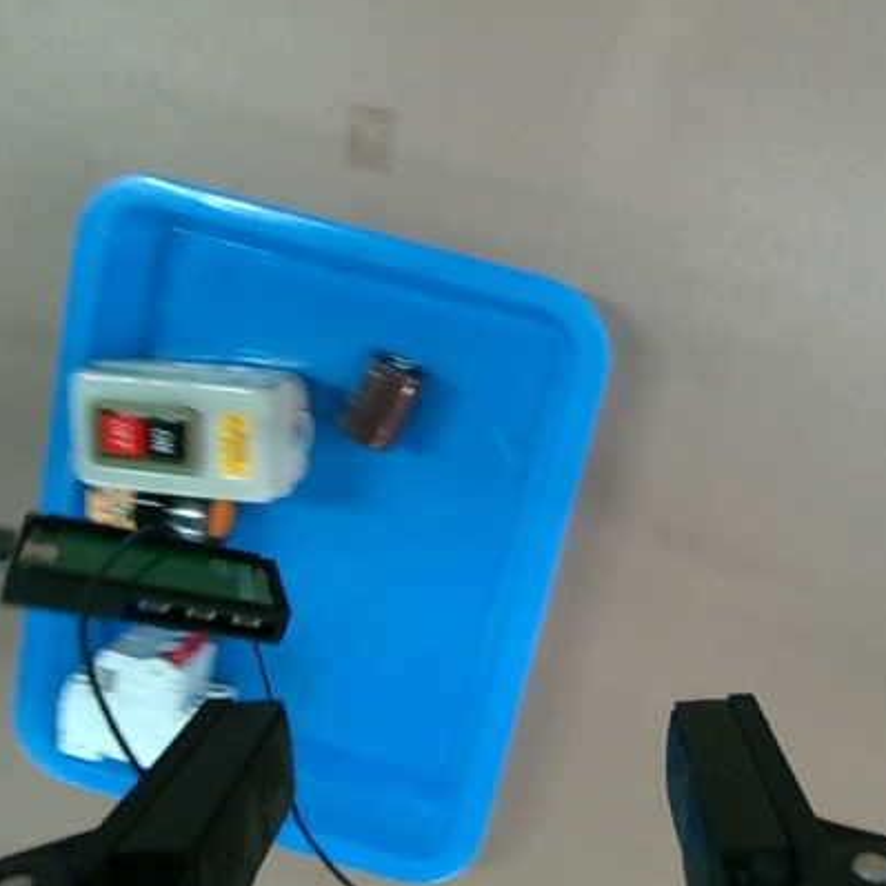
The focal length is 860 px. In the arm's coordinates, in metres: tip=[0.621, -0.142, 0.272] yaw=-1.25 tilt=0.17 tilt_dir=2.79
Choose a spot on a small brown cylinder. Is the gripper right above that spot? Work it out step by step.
Small brown cylinder: at (387, 400)
Where the gripper would land: (568, 436)
Error right in the image ≈ -0.088 m
Error up in the image ≈ 0.015 m
Image right, in the arm's axes = (cos(yaw), sin(yaw)) = (cos(-1.25), sin(-1.25)) = (0.315, -0.949)
Image up, in the arm's axes = (-sin(yaw), cos(yaw)) = (0.949, 0.315)
Move = error right * image right + error up * image up = -0.088 * (0.315, -0.949) + 0.015 * (0.949, 0.315) = (-0.013, 0.088) m
New position = tip + move = (0.621, -0.142) + (-0.013, 0.088) = (0.608, -0.054) m
Distance to move = sqrt((-0.013)^2 + 0.088^2) = 0.089 m
Lined up (within 0.02 m)? 0.089 >= 0.02, so no
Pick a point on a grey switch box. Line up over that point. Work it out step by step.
Grey switch box: at (183, 427)
Where the gripper would land: (568, 436)
Error right in the image ≈ -0.176 m
Error up in the image ≈ 0.009 m
Image right, in the arm's axes = (cos(yaw), sin(yaw)) = (cos(-1.25), sin(-1.25)) = (0.315, -0.949)
Image up, in the arm's axes = (-sin(yaw), cos(yaw)) = (0.949, 0.315)
Move = error right * image right + error up * image up = -0.176 * (0.315, -0.949) + 0.009 * (0.949, 0.315) = (-0.047, 0.170) m
New position = tip + move = (0.621, -0.142) + (-0.047, 0.170) = (0.574, 0.028) m
Distance to move = sqrt((-0.047)^2 + 0.170^2) = 0.176 m
Already lined up (within 0.02 m)? 0.176 >= 0.02, so no
